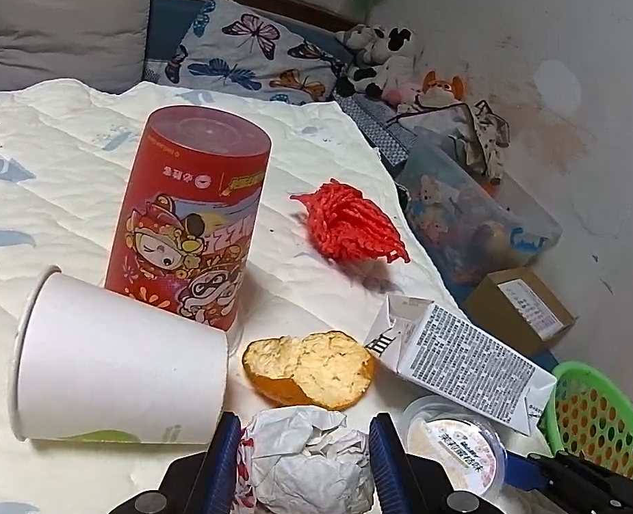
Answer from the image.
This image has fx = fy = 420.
Operator: At what distance from the camera does the spot at 442,96 appear? Use a full sentence.
Robot: Along the camera's viewing axis, the spot at 442,96 is 1324 mm out.
Operator: Quick one: the overturned paper cup at 119,363 nearer the lens than the crumpled paper wrapper at 307,473? Return a boolean.
Robot: False
Operator: how far away is the spot at 137,355 from the camera in this shot
Use a full sentence.
Robot: The z-distance from the camera to the spot at 137,355 is 142 mm.
